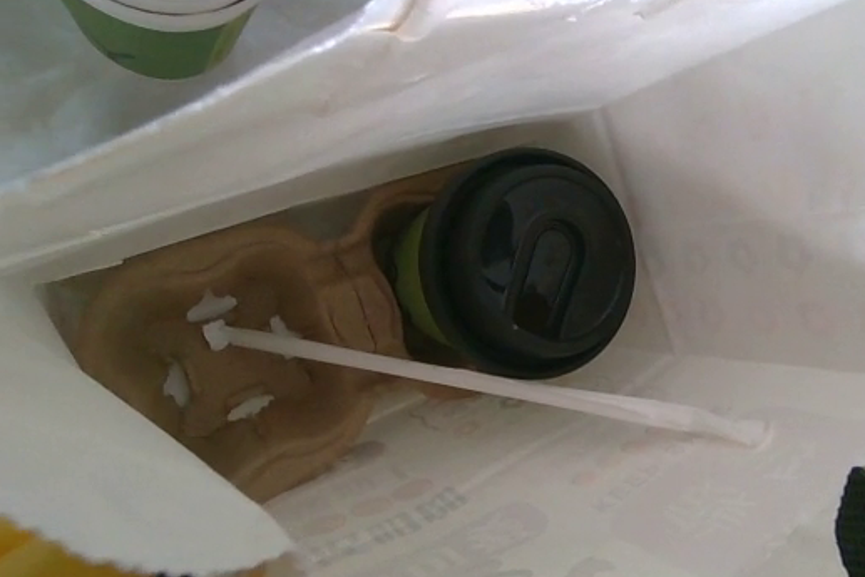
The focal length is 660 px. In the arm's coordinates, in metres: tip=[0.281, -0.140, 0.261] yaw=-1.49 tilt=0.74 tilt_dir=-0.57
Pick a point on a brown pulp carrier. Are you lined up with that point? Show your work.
Brown pulp carrier: at (231, 355)
Spot straight below the gripper: (270, 379)
Gap right in the image: about -0.017 m
Gap up in the image: about 0.011 m
Image right, in the arm's axes = (cos(yaw), sin(yaw)) = (cos(-1.49), sin(-1.49)) = (0.081, -0.997)
Image up, in the arm's axes = (-sin(yaw), cos(yaw)) = (0.997, 0.081)
Move = gap right * image right + gap up * image up = -0.017 * (0.081, -0.997) + 0.011 * (0.997, 0.081) = (0.010, 0.018) m
New position = tip + move = (0.281, -0.140) + (0.010, 0.018) = (0.291, -0.122) m
Length of the move = sqrt(0.010^2 + 0.018^2) = 0.021 m
Lined up (within 0.02 m)? 0.021 >= 0.02, so no
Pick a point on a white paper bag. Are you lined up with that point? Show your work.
White paper bag: at (798, 131)
Spot straight below the gripper: (270, 379)
Gap right in the image: about 0.125 m
Gap up in the image: about 0.085 m
Image right, in the arm's axes = (cos(yaw), sin(yaw)) = (cos(-1.49), sin(-1.49)) = (0.081, -0.997)
Image up, in the arm's axes = (-sin(yaw), cos(yaw)) = (0.997, 0.081)
Move = gap right * image right + gap up * image up = 0.125 * (0.081, -0.997) + 0.085 * (0.997, 0.081) = (0.095, -0.118) m
New position = tip + move = (0.281, -0.140) + (0.095, -0.118) = (0.376, -0.258) m
Length of the move = sqrt(0.095^2 + (-0.118)^2) = 0.151 m
Lined up (within 0.02 m)? 0.151 >= 0.02, so no
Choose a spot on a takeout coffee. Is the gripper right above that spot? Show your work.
Takeout coffee: at (519, 263)
Spot straight below the gripper: (270, 379)
Gap right in the image: about 0.065 m
Gap up in the image: about 0.047 m
Image right, in the arm's axes = (cos(yaw), sin(yaw)) = (cos(-1.49), sin(-1.49)) = (0.081, -0.997)
Image up, in the arm's axes = (-sin(yaw), cos(yaw)) = (0.997, 0.081)
Move = gap right * image right + gap up * image up = 0.065 * (0.081, -0.997) + 0.047 * (0.997, 0.081) = (0.052, -0.061) m
New position = tip + move = (0.281, -0.140) + (0.052, -0.061) = (0.333, -0.201) m
Length of the move = sqrt(0.052^2 + (-0.061)^2) = 0.080 m
Lined up (within 0.02 m)? 0.080 >= 0.02, so no
